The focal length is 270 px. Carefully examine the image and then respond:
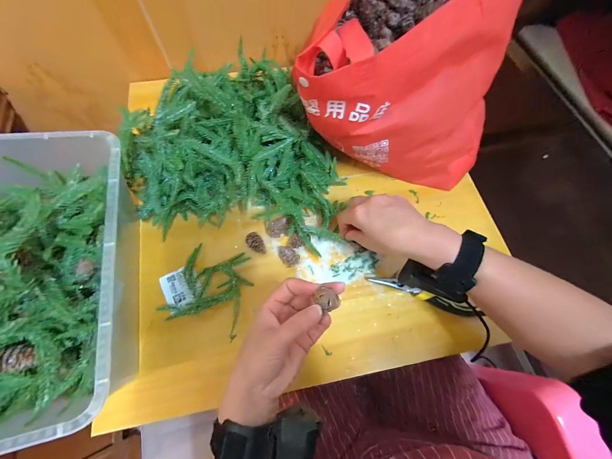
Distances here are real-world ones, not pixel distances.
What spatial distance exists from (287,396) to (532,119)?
0.733 metres

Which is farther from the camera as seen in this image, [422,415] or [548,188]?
[548,188]

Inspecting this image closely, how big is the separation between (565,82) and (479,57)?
333 mm

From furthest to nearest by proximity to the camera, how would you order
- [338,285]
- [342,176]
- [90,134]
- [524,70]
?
1. [524,70]
2. [342,176]
3. [90,134]
4. [338,285]

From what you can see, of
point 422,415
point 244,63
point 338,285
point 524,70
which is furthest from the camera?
point 524,70

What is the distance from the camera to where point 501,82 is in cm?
64.0

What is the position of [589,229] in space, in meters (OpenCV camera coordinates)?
(0.552, 0.000, 0.518)

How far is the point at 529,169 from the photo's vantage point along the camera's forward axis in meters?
0.623

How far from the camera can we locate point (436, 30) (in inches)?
11.11

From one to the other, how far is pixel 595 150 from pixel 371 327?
500 millimetres

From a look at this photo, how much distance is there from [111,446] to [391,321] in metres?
0.701

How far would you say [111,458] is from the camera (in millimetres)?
593

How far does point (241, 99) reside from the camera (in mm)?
417

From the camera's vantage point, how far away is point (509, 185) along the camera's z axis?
27.24 inches

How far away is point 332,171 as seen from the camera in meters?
0.435

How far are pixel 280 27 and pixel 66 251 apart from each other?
53.9cm

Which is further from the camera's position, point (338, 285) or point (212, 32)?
point (212, 32)

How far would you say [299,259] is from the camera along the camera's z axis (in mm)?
380

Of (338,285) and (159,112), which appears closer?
(338,285)

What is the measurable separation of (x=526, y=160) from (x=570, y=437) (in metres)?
0.551

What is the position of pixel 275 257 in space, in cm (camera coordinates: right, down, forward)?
(-4.6, 4.1, 39.7)

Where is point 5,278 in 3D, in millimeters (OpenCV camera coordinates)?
(-236, 39, 209)

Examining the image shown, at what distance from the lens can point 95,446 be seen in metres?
0.555
